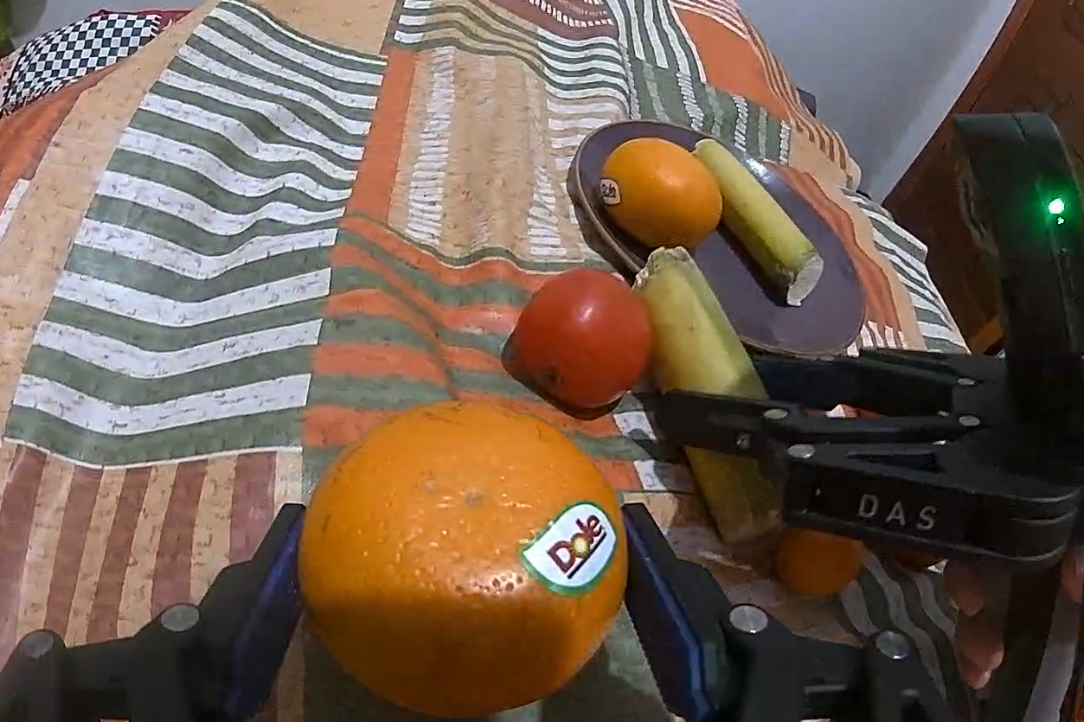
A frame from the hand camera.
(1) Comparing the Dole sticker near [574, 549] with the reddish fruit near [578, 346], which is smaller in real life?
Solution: Dole sticker
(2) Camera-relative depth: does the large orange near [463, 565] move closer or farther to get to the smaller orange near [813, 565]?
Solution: farther
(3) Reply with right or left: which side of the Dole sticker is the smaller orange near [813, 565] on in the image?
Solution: right
